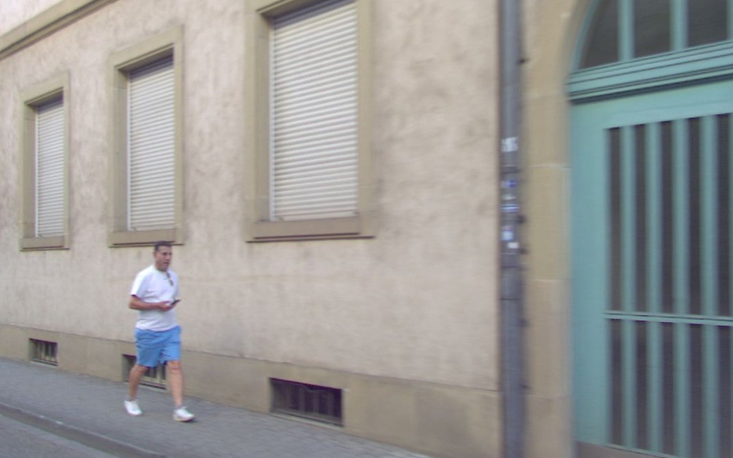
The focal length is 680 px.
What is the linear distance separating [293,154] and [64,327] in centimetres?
485

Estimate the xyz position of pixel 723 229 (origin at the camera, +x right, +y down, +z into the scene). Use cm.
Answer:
(219, 0, 423)

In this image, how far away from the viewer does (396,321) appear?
5.43 metres

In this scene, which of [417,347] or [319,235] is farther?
[319,235]

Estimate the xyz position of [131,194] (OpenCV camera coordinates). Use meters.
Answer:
(-2.97, -0.42, 8.54)

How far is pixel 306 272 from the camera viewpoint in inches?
239

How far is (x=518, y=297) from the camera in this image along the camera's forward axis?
15.5 ft

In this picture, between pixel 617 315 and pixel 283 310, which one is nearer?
pixel 617 315

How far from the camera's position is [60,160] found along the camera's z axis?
9.91 meters

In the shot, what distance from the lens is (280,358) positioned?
6.34 m

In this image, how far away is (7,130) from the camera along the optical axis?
425 inches

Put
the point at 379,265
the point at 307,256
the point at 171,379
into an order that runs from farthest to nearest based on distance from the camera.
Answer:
the point at 171,379
the point at 307,256
the point at 379,265

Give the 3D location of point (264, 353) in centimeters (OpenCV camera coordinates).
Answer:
(-98, 117, 647)

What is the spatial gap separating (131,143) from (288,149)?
2.93 meters

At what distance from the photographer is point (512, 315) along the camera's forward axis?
4.79 m

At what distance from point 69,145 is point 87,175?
0.72 meters

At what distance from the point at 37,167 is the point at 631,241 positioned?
9.06 m

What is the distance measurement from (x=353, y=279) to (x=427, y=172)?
1.12 meters

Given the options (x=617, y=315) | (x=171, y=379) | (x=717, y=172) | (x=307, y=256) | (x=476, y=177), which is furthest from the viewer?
(x=171, y=379)

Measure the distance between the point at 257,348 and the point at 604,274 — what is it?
3372 mm

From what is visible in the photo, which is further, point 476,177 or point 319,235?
point 319,235

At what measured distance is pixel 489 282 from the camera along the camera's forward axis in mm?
4914

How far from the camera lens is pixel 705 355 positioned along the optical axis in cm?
430
